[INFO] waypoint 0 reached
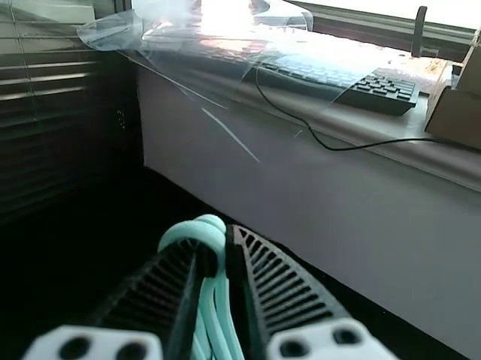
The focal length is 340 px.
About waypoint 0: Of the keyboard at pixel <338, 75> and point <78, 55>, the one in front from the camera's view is the keyboard at pixel <338, 75>.
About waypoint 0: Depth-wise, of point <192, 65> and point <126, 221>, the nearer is point <192, 65>.
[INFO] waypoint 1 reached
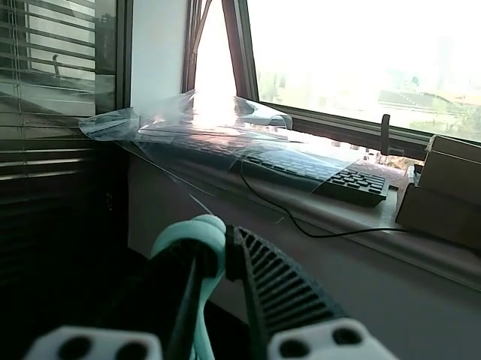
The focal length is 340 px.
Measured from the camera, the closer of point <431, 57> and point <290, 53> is point <431, 57>.
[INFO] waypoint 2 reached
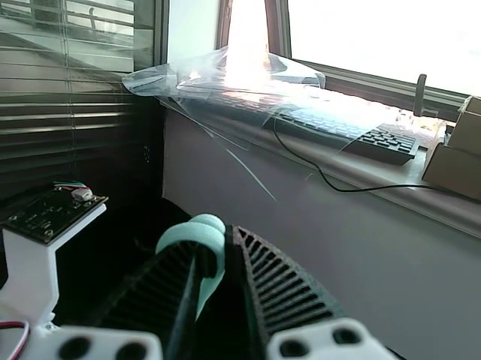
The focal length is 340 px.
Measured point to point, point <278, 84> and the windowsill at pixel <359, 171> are 28.1 centimeters apart.
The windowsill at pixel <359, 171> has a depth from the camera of 45.7 centimeters.
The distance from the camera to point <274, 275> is 10.2 centimeters.
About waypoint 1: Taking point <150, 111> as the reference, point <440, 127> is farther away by 12.9 centimeters.
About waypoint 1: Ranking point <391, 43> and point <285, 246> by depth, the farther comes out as point <391, 43>.
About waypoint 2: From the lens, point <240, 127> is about 53.8 centimeters away.
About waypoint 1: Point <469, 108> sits 69.7 centimeters from the camera.
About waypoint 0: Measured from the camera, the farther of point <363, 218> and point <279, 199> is point <279, 199>.
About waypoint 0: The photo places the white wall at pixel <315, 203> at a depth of 49.4 centimeters.
